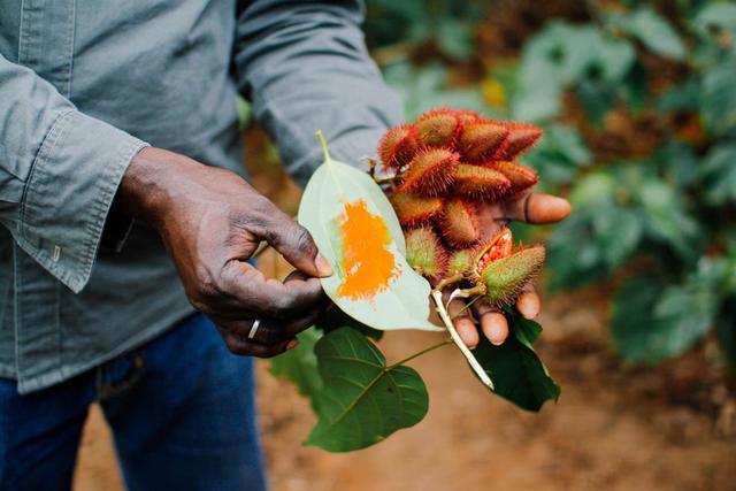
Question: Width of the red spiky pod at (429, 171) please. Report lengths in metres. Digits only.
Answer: 0.036

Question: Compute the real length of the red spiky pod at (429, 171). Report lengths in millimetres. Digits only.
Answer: 54

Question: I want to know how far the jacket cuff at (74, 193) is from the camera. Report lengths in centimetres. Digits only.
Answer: 80.2

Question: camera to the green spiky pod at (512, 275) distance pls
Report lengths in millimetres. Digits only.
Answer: 839

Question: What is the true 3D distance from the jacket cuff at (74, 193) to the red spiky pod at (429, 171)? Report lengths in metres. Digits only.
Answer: 0.267

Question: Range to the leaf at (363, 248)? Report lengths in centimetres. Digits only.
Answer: 84.3

